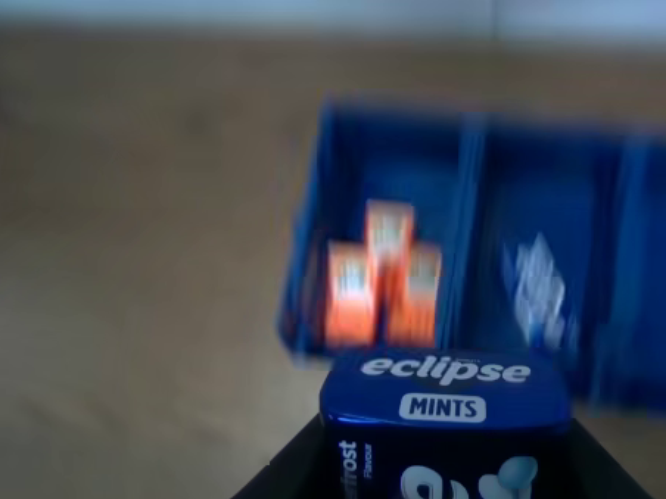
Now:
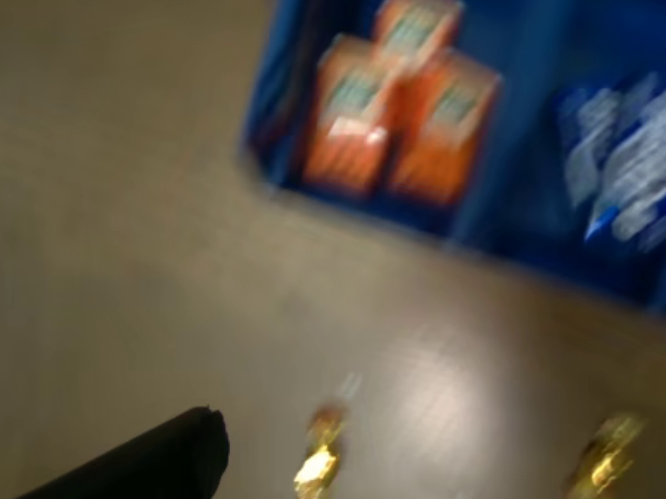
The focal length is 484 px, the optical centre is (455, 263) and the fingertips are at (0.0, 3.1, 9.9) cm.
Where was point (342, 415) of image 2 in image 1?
out of view
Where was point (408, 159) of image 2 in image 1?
[396, 319]
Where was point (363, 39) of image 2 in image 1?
[355, 242]
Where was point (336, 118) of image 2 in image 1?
[342, 299]
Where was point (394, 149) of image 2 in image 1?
[384, 314]
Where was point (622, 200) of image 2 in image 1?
[541, 318]
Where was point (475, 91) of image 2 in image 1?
[432, 263]
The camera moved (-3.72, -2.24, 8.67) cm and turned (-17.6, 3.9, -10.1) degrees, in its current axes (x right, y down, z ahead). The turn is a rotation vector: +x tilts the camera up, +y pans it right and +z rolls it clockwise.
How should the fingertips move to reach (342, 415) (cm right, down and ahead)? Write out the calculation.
In image 1: out of view, so can't triangulate
Depth by eye ≈ 27.4 cm
Right of the camera = (x - centre x) × depth / focal length = (342 - 455) × 27.4 / 484 = -6.4 cm
Down from the camera = (y - centre y) × depth / focal length = (415 - 263) × 27.4 / 484 = 8.6 cm
Offset = (right, down, depth) - fingertips = (-6.4, 8.6, 27.4) - (0.0, 3.1, 9.9) = (-6.4, 5.5, 17.5) cm
Between the fingers? no
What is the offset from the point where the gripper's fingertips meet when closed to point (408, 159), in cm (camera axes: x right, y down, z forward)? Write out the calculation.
In image 1: (396, 319)
Lens distortion: small
Corrected for the turn = (396, 319) rotated by (17.6, -3.9, 10.1) degrees = (365, 155)
Shift in x = 365 - 408 = -43 px
Pixels from centre = 365 - 455 = -90 px
Depth = (focal length × move right - pixels from centre × move ahead) / shift = (484 × (-3.72) - (-90) × 8.67) / (-43) = (-1800.48 - (-780.3)) / (-43) = -1020.18 / (-43) = 23.7 cm
Right of the camera = (x - centre x) × depth / focal length = (408 - 455) × 23.7 / 484 = -2.3 cm
Down from the camera = (y - centre y) × depth / focal length = (159 - 263) × 23.7 / 484 = -5.1 cm
Offset = (right, down, depth) - fingertips = (-2.3, -5.1, 23.7) - (0.0, 3.1, 9.9) = (-2.3, -8.2, 13.8) cm
Between the fingers? no
